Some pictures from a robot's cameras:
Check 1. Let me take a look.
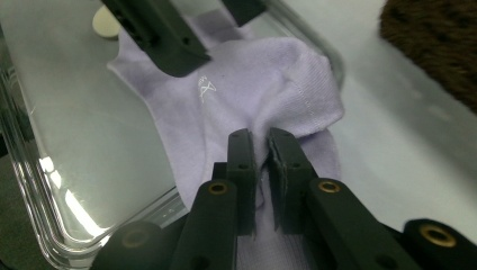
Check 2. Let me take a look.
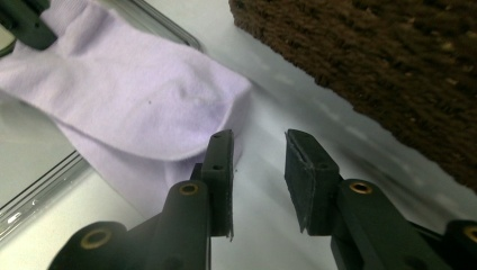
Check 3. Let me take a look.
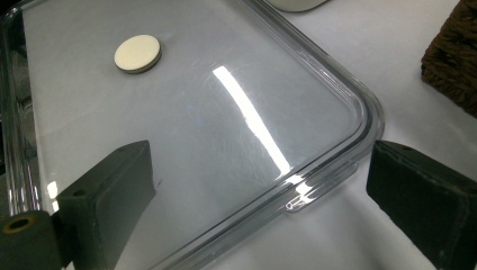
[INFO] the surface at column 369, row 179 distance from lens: 8.6 centimetres
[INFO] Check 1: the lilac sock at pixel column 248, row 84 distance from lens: 10.2 centimetres
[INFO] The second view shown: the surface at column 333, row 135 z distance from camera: 13.6 centimetres
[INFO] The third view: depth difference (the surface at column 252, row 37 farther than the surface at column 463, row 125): 5.2 centimetres
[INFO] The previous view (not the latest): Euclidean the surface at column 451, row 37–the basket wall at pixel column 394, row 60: 2.2 centimetres
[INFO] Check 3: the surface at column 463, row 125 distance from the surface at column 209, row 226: 13.8 centimetres
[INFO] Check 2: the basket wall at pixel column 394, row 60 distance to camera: 10.6 centimetres
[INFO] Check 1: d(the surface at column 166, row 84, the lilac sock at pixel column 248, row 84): 7.1 centimetres
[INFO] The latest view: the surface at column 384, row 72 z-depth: 14.6 centimetres
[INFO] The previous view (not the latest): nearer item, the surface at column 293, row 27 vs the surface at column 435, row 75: the surface at column 435, row 75
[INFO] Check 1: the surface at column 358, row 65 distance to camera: 15.0 centimetres
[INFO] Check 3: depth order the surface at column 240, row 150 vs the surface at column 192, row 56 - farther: the surface at column 192, row 56
